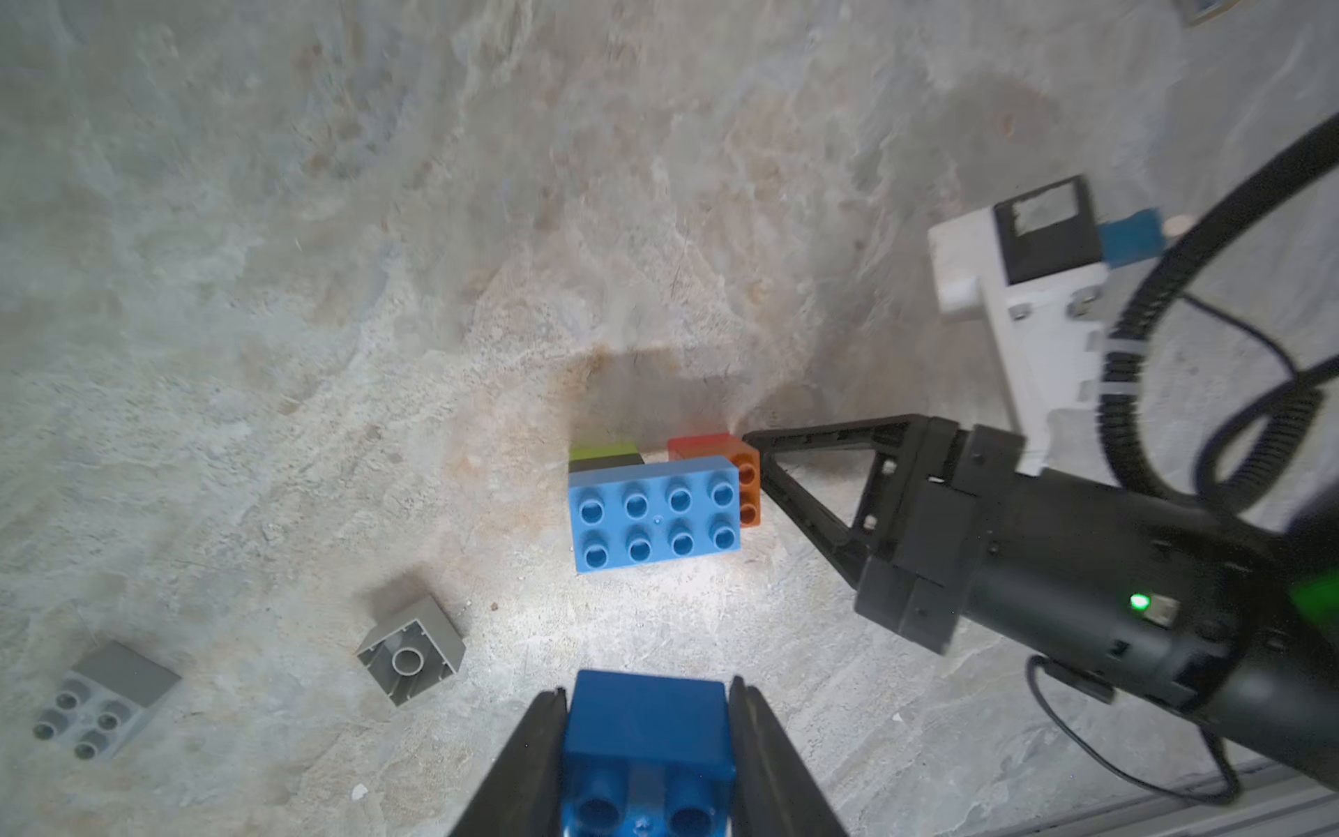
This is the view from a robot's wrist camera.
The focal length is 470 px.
Can you estimate how long the blue brick at (634,524) is? Tell me briefly.
The span of the blue brick at (634,524) along its longest direction is 0.061 meters.
will need to grip the blue brick at (634,524), how wide is it
Tell me briefly.
The real-world width of the blue brick at (634,524) is close to 0.034 meters.
What distance separates the blue brick at (634,524) from the camera? Tell me briefly.
The estimated depth of the blue brick at (634,524) from the camera is 0.172 meters.
